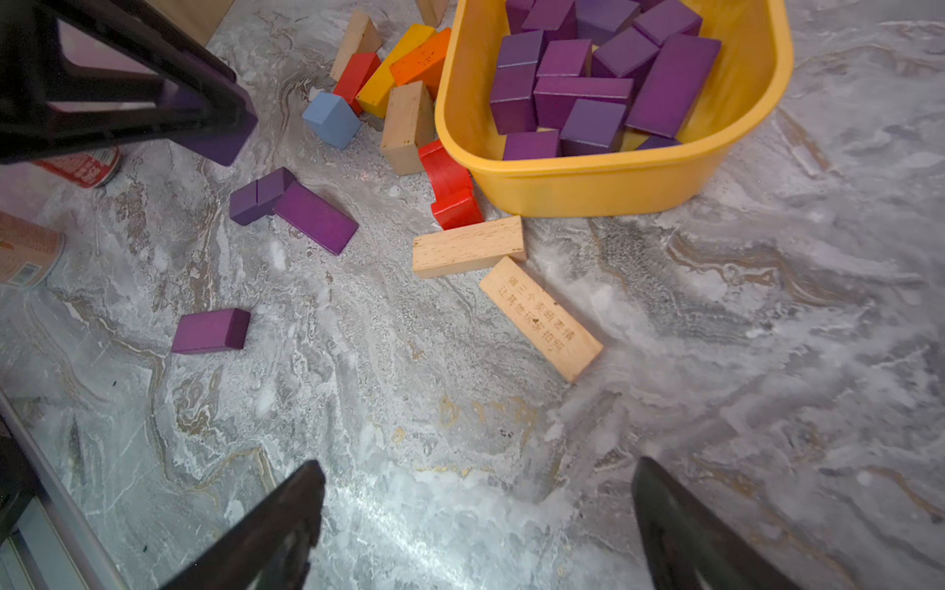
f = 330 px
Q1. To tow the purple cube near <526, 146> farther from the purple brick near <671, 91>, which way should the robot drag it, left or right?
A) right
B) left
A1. B)

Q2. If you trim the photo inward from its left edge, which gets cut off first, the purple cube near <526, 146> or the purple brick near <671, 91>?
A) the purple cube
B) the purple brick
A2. A)

